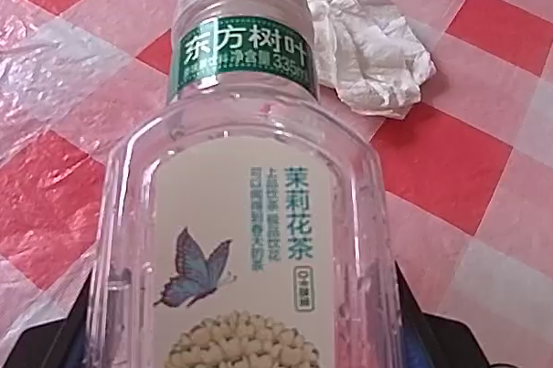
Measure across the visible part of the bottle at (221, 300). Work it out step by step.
True size: about 5.3 cm
Opposite edges: (90, 300), (397, 300)
Size in pixels = 397 - 90 = 307 px
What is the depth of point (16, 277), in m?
0.18
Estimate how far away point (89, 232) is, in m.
0.20
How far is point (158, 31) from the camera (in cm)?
27.3
